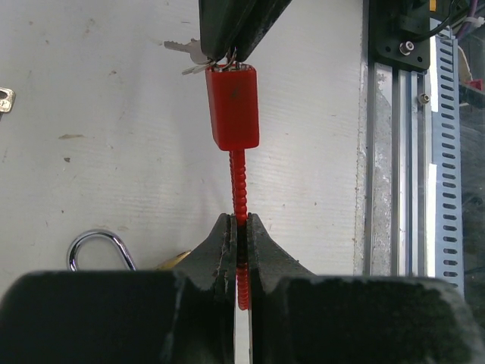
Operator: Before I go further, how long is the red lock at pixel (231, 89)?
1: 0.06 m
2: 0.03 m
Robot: 2
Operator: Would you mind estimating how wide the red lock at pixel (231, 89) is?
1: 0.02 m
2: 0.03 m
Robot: 1
